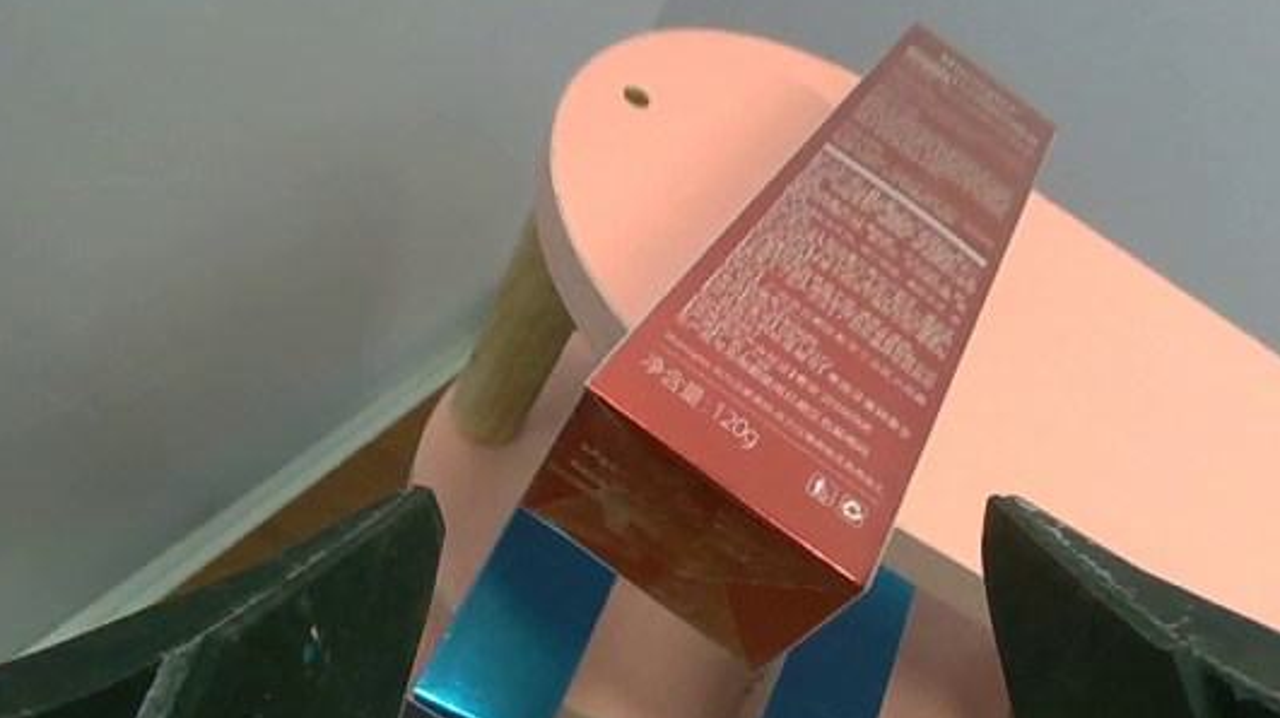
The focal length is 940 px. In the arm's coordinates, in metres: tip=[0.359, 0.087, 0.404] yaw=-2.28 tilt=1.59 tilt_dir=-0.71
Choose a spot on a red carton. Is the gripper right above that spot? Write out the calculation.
Red carton: pixel (731, 461)
Spot straight below the gripper: (703, 522)
Gap right in the image ≈ 0.002 m
Gap up in the image ≈ 0.008 m
Image right, in the arm's axes = (cos(yaw), sin(yaw)) = (cos(-2.28), sin(-2.28)) = (-0.651, -0.759)
Image up, in the arm's axes = (-sin(yaw), cos(yaw)) = (0.759, -0.651)
Move = gap right × image right + gap up × image up = 0.002 × (-0.651, -0.759) + 0.008 × (0.759, -0.651) = (0.005, -0.007) m
Goal = tip + move = (0.359, 0.087) + (0.005, -0.007) = (0.364, 0.080) m
Length of the move = √(0.005² + (-0.007)²) = 0.009 m
Lined up (within 0.02 m)? 0.009 < 0.02, so yes
